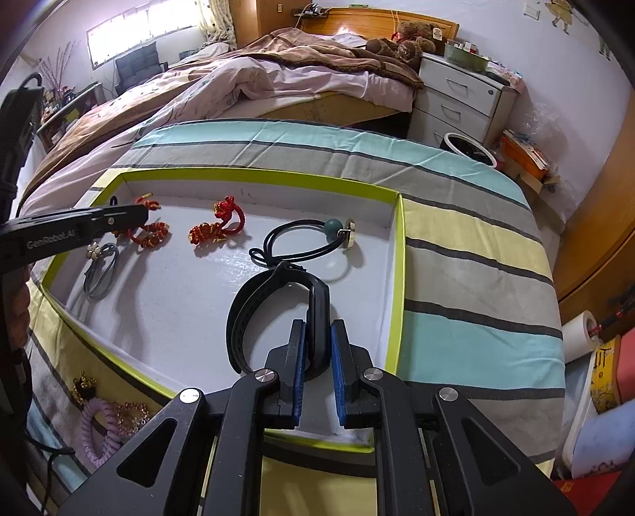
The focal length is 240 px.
Operator: Tell me the distance between the camera and the surface at (395, 240).
Robot: 14.1 centimeters.
Operator: Where along the depth axis is the surface at (512, 221), counting from the camera?
Robot: 18.6 centimeters.
Operator: How far away does the surface at (160, 376) sit from the point where this was shot?
Robot: 11.2 centimeters.
Operator: Give me the depth of the surface at (173, 184).
Robot: 18.9 centimeters.
Operator: I'm trying to figure out if the surface at (458, 344) or the surface at (330, 232) is closer to the camera. Which?
Robot: The surface at (458, 344).
